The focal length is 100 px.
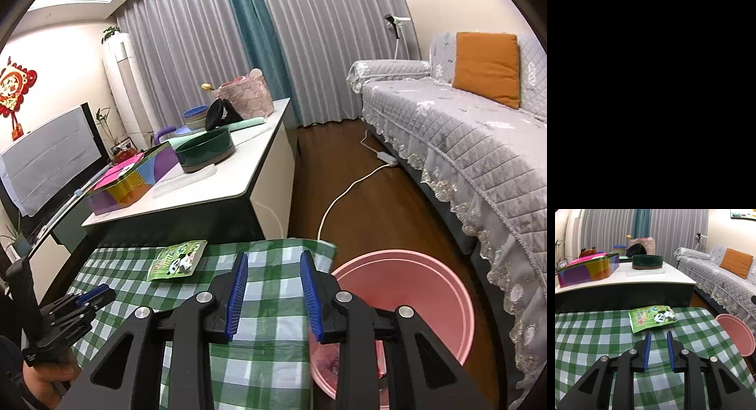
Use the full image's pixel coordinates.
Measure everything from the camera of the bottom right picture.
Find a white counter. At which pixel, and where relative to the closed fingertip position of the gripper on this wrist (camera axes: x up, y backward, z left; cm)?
(644, 278), offset (12.7, -14.5, 4.0)

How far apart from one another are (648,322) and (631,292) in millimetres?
103

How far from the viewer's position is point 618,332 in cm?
23.4

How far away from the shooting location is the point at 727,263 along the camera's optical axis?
98.6 centimetres

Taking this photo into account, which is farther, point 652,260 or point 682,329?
point 652,260

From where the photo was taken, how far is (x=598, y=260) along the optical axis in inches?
8.83

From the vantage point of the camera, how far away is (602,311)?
287mm

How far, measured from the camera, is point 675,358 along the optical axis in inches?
2.65

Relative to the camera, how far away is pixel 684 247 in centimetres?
180.5

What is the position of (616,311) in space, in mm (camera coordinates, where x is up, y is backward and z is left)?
(-6, -295, 128)

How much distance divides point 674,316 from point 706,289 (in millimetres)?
853

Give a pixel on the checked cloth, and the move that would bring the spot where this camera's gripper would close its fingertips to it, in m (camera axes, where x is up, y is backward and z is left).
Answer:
(582, 340), offset (-0.048, -0.061, 0.206)

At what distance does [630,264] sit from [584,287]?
308 millimetres

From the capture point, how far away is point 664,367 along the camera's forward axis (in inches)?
6.63

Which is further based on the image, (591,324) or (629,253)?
(629,253)

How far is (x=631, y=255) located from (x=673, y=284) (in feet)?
1.581

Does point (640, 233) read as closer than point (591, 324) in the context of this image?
No

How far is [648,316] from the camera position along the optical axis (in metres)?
0.255

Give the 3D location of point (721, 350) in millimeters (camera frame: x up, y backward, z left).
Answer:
(-112, -194, -178)
